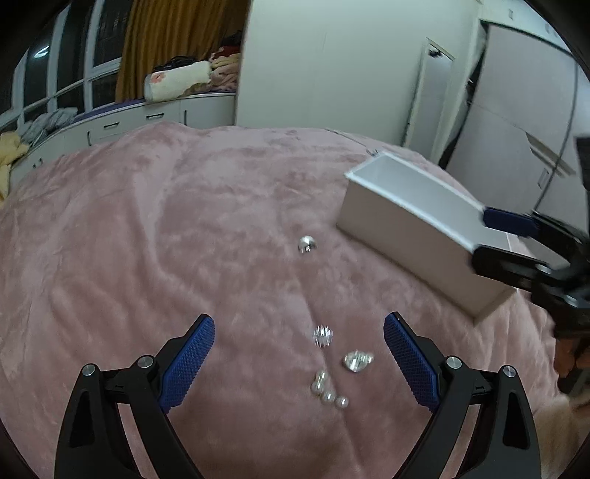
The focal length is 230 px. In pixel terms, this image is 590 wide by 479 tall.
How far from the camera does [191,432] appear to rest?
0.118 m

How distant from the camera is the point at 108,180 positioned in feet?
0.823

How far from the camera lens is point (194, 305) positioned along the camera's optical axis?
191 millimetres

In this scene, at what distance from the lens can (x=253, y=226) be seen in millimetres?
297

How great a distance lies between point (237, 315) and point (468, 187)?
79.02 inches

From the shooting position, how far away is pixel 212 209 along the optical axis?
295 millimetres

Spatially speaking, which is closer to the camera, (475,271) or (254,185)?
(475,271)

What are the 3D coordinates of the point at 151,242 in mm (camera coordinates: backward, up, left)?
(-226, 14, 171)

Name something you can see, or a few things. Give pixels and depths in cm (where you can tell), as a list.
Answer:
- pink bedspread [148, 236]: 22.9 cm
- spiky silver earring [323, 335]: 21.6 cm
- clear teardrop stone [357, 361]

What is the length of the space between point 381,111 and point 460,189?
3.268 feet

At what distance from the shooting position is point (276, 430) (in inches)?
5.39

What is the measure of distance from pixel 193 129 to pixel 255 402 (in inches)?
27.87

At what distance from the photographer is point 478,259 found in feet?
0.329

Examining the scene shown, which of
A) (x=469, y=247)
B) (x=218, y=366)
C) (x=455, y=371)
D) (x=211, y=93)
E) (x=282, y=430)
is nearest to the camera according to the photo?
(x=455, y=371)

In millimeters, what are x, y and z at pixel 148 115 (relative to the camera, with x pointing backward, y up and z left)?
(-1039, 918, 985)

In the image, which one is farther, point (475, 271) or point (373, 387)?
point (373, 387)

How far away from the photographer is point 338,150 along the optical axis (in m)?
0.574

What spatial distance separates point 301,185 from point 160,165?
10.95 inches
